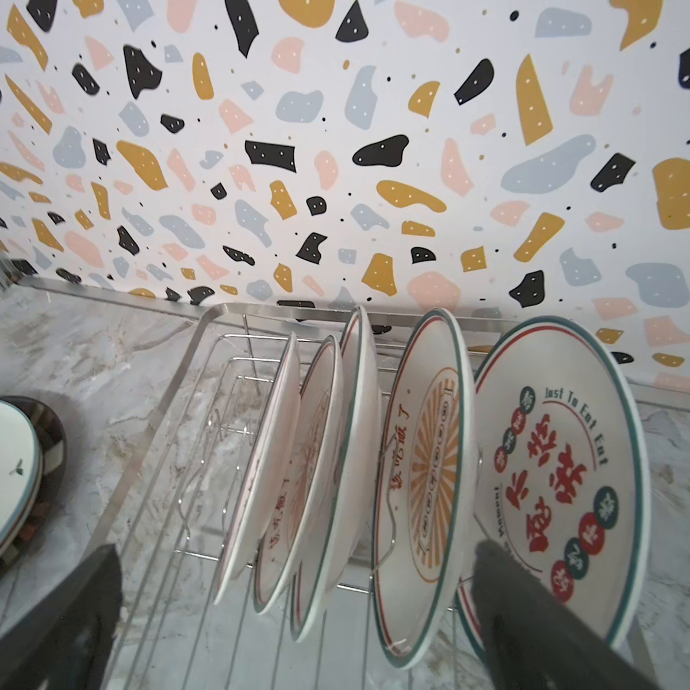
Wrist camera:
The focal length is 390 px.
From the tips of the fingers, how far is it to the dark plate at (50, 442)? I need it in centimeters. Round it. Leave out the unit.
41
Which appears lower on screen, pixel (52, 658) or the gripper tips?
pixel (52, 658)
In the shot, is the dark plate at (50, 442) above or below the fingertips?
above
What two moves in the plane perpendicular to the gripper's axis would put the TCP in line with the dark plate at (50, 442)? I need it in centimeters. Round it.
27 left, 18 down
